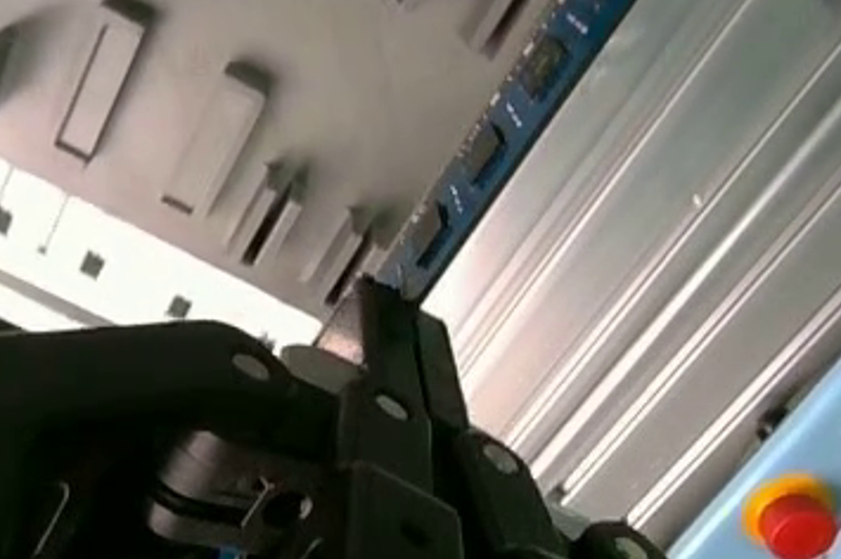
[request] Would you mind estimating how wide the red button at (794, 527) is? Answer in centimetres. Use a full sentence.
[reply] The physical width of the red button at (794, 527) comes out to 3.0 cm.
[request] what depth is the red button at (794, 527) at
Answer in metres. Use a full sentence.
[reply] In camera coordinates, the red button at (794, 527) has a depth of 0.383 m.
